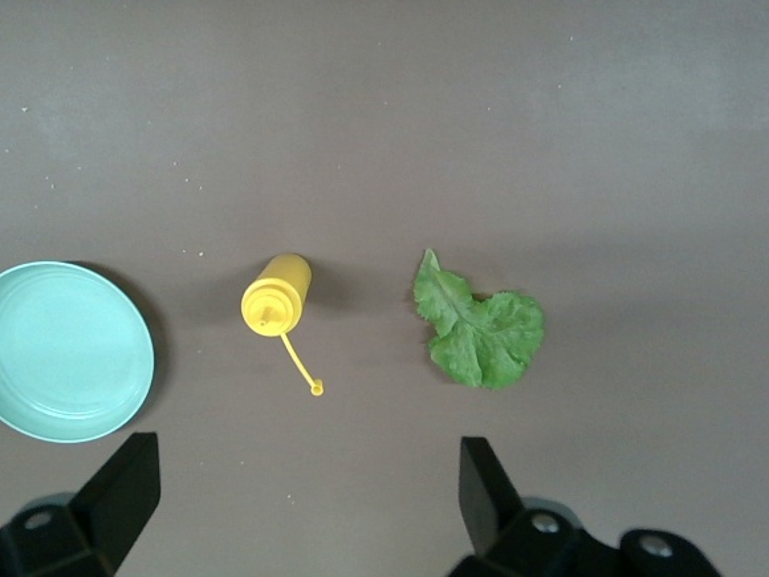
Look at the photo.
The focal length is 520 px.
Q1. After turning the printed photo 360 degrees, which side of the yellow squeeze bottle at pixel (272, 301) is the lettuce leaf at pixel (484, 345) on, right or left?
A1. right

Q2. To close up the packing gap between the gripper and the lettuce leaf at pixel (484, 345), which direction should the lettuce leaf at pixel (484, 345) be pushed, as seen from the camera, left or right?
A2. left

